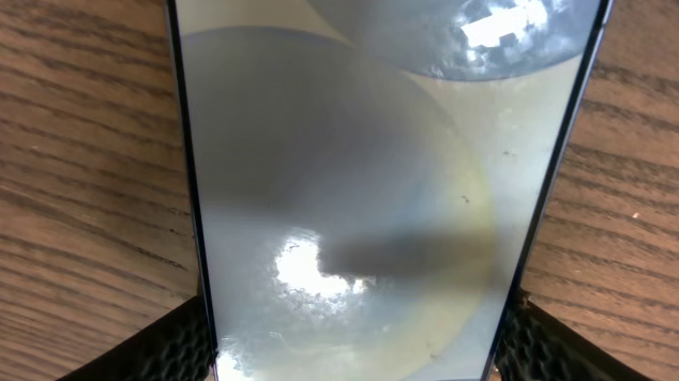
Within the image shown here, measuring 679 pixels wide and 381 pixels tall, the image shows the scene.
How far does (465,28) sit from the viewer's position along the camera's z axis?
6.0 centimetres

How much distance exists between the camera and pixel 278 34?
61 mm

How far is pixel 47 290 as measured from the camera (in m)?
0.095

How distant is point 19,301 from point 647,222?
0.168 m

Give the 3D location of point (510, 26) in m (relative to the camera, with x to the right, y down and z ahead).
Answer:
(0.030, -0.029, 0.060)

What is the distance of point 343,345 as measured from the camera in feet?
0.291

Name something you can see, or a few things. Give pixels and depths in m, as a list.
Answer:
- phone (351, 158): 0.069 m

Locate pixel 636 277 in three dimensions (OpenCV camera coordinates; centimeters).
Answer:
(8.0, 2.4, 9.2)

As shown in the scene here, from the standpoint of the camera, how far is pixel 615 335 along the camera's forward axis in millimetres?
100

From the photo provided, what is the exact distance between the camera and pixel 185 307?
80 millimetres

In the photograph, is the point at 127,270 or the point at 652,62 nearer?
the point at 652,62

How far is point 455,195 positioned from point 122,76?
74 millimetres

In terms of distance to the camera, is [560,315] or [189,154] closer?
[189,154]

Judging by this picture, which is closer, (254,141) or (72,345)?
(254,141)

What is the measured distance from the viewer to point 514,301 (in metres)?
0.086

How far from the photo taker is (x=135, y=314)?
98 mm

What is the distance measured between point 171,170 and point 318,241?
1.48 inches

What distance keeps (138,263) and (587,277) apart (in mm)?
119
